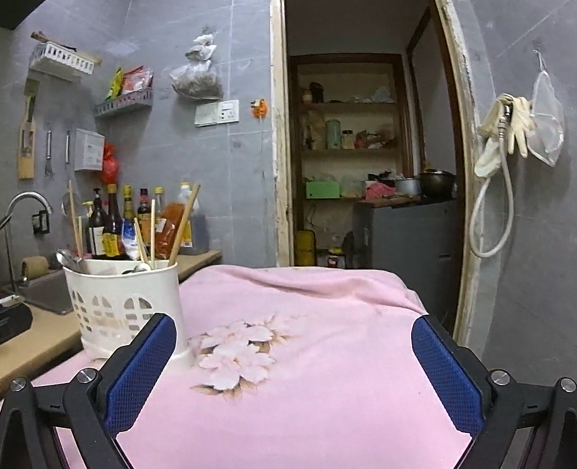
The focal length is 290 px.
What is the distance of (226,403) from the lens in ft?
0.804

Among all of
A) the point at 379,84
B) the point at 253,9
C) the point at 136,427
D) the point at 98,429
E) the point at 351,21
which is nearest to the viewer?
the point at 98,429

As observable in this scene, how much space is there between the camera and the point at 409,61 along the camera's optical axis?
5.891 ft

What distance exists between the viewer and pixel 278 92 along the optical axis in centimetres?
92.8

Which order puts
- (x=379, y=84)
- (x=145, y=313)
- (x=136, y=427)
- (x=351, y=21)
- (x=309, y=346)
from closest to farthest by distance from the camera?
(x=136, y=427) → (x=145, y=313) → (x=309, y=346) → (x=351, y=21) → (x=379, y=84)

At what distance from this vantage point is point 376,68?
2020mm

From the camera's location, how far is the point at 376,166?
2169 mm

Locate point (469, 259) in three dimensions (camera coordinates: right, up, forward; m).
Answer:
(0.683, -0.097, 0.915)

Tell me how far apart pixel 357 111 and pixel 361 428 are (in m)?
2.323

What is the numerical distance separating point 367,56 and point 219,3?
1482mm

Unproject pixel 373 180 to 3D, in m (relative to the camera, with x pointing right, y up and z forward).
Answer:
(0.658, 0.416, 2.098)

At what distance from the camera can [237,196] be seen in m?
0.993

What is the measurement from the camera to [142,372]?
7.8cm

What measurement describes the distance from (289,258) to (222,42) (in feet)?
2.920

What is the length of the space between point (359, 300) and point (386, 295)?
0.056 metres

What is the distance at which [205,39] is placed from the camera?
0.860m

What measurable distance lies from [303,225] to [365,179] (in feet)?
2.052

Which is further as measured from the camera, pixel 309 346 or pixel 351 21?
pixel 351 21

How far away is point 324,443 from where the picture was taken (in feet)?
0.619

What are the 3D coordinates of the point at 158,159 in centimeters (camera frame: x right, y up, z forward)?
(-51.3, 29.7, 101.3)

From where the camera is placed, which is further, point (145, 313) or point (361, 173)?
point (361, 173)

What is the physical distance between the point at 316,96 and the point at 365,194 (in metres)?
0.893

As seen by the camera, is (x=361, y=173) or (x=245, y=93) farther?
(x=361, y=173)
